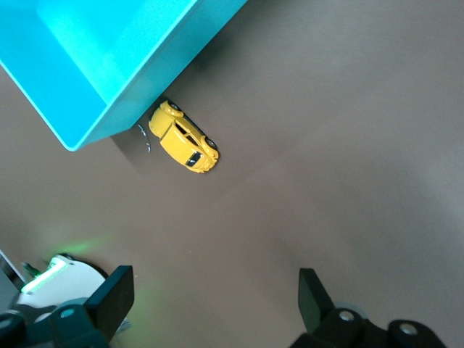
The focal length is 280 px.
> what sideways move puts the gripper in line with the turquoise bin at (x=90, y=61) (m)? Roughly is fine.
0.20 meters to the left, more or less.
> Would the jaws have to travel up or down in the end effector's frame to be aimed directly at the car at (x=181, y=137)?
The gripper should go up.
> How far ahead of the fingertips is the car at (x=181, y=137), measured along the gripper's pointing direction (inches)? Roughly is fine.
8 inches in the pointing direction.
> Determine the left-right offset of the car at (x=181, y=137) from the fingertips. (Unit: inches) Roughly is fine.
Roughly 2 inches to the left.
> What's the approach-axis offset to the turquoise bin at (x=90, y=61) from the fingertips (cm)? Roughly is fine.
26 centimeters from the fingertips.
